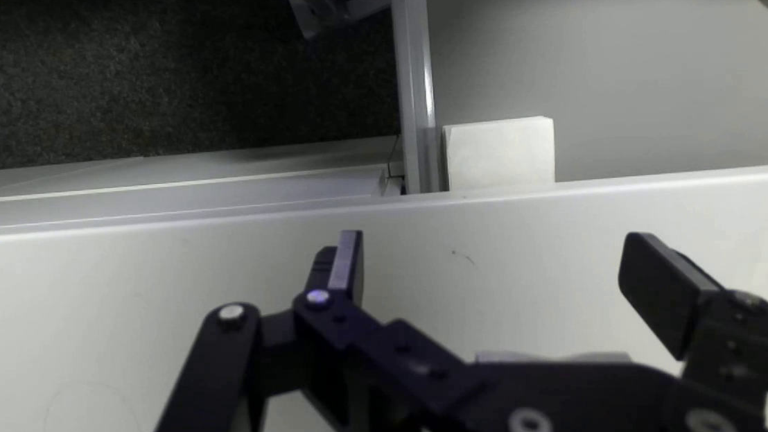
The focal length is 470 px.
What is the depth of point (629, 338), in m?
0.357
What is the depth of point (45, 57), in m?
1.255
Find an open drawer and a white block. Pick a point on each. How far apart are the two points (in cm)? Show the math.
Open drawer: pixel (640, 94), depth ≈ 48.7 cm
White block: pixel (502, 154), depth ≈ 48.1 cm
Gap in the image plane ≈ 15.7 cm
Depth gap = 48.7 − 48.1 = 0.6 cm
Total distance = √(gap in the image plane² + depth gap²) = √(15.7² + 0.6²) = 15.7 cm
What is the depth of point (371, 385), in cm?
9.0
